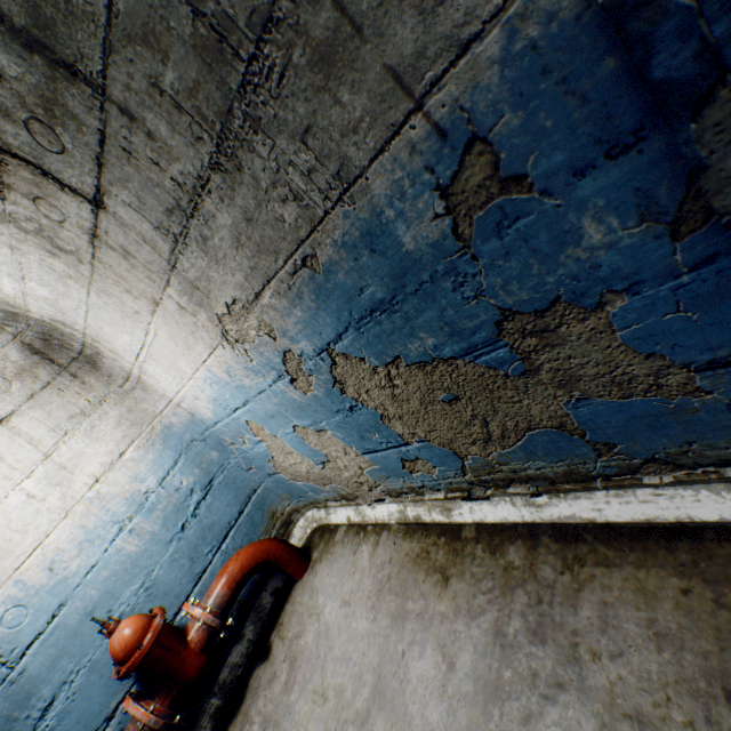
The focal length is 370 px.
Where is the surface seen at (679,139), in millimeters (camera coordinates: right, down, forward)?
(552, -397, 643)

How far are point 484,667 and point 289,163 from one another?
195cm

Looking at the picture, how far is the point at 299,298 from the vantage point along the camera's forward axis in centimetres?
137

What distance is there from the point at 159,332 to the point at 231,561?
172 centimetres

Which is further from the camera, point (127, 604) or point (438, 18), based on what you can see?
point (127, 604)

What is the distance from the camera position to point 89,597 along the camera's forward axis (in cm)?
230

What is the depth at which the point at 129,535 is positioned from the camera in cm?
252

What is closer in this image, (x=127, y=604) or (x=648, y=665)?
(x=648, y=665)

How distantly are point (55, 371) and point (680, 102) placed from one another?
3.34 meters

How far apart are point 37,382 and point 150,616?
1.70 meters

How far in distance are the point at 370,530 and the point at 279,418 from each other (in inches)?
43.6

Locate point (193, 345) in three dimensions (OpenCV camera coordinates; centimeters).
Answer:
(-92, -11, 195)

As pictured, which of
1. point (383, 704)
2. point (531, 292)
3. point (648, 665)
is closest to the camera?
point (531, 292)

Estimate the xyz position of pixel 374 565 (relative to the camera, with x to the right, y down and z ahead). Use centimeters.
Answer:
(5, 128, 234)

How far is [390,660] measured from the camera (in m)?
1.80

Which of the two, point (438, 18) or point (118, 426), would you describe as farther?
point (118, 426)

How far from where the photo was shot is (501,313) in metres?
1.08

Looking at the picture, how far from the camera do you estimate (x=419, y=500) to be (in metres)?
2.20

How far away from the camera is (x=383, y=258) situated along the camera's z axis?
43.3 inches

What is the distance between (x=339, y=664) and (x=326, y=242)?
2213 mm

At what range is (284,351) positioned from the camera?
65.2 inches

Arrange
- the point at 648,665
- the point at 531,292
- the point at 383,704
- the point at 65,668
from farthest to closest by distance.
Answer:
the point at 65,668 → the point at 383,704 → the point at 648,665 → the point at 531,292

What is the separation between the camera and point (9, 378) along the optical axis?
7.77 ft
